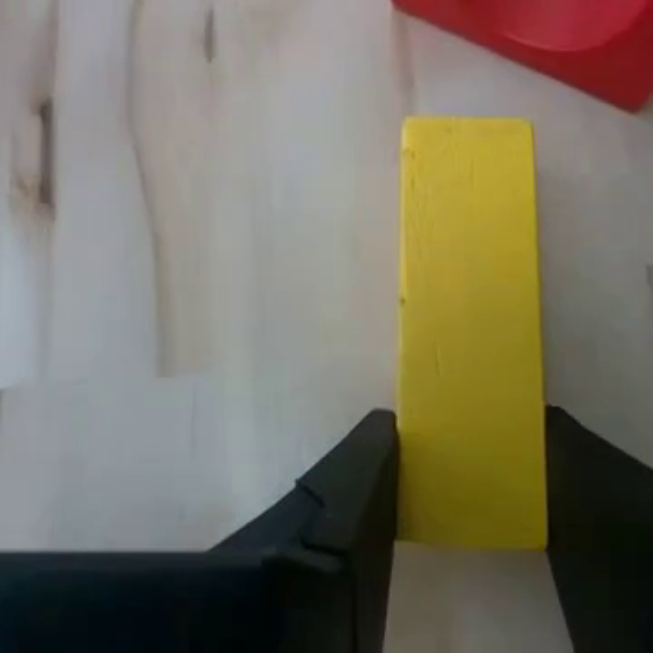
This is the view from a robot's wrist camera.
Operator: If the camera were pointing due south, would the yellow block at (472, 483) be west or east of the red block at (601, 44)?
Robot: East
Operator: If this photo were rotated 360 degrees, which side would the yellow block at (472, 483) be on, left or right?
Robot: Right
Operator: Would the red block at (601, 44) sit on the right once the photo is rotated through 180 degrees?
Robot: No
